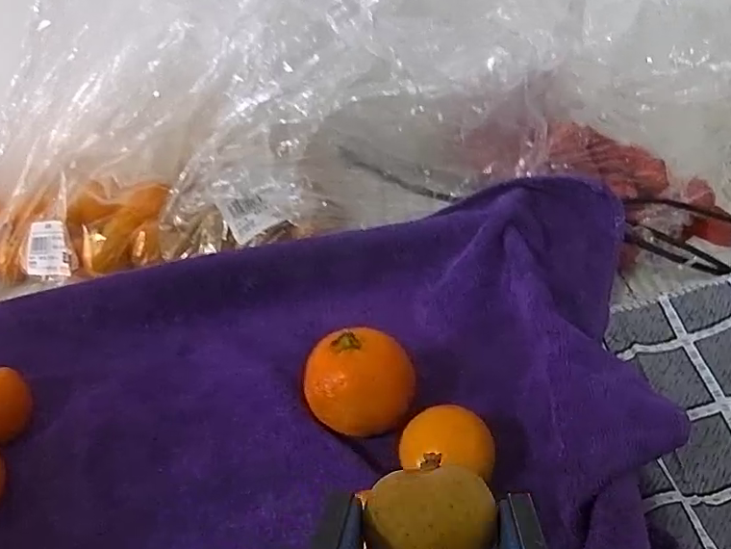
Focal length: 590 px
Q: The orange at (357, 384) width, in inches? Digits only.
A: 1.7
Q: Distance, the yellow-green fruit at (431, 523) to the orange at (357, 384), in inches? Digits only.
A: 4.6
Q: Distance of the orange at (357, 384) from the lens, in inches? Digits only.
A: 8.7
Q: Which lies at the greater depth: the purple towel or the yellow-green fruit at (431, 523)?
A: purple towel
